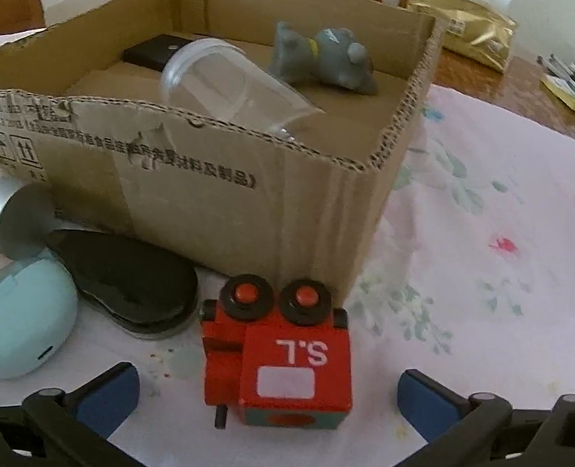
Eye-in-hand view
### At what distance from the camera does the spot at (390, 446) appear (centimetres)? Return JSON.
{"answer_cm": 13.1}

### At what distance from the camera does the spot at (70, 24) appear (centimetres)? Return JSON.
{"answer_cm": 24.4}

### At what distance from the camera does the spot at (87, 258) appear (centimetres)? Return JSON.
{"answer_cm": 16.6}

